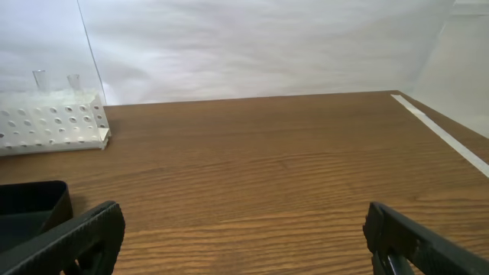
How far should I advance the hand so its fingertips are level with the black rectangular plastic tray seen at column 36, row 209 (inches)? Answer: ~4.9 inches.
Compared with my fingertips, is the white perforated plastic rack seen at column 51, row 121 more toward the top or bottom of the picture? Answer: Top.
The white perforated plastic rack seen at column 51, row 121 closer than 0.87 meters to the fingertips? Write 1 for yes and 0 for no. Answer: 1
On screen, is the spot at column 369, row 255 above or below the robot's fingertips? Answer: Below.
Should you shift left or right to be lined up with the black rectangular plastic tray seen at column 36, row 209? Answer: Left.
